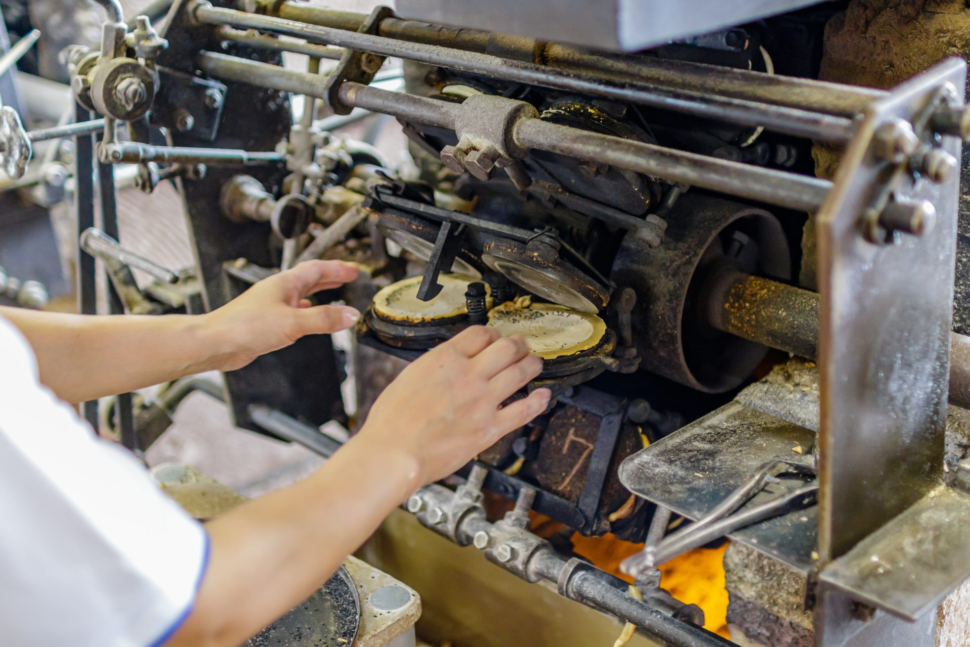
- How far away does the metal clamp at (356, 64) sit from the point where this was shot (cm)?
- 162 centimetres.
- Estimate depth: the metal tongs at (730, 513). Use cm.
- 124 centimetres.
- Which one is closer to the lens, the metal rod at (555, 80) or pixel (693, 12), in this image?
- Pixel (693, 12).
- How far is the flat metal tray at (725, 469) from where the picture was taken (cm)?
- 134 centimetres.
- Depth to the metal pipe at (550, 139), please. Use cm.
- 131 centimetres.
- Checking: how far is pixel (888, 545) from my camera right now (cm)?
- 121 centimetres.
